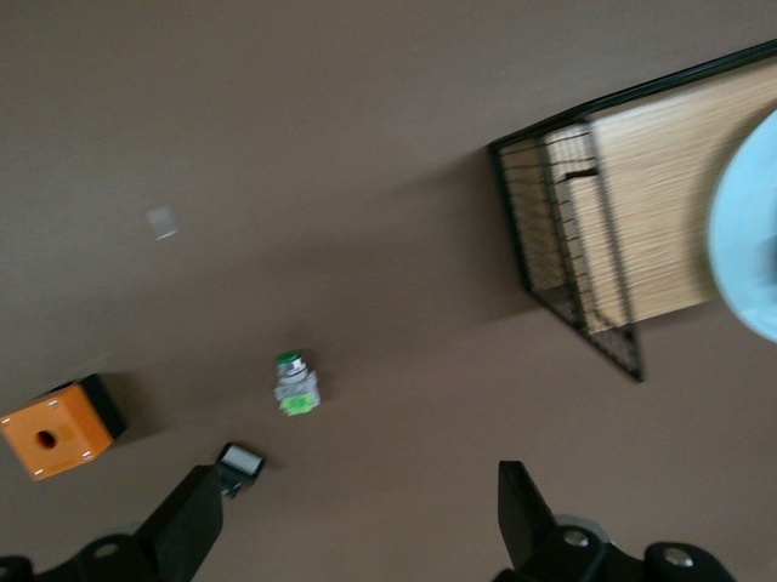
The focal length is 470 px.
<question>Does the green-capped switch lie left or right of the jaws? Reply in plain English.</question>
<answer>Left, I think.</answer>
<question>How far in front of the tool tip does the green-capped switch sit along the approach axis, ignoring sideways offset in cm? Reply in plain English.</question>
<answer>Around 33.8 cm forward.</answer>
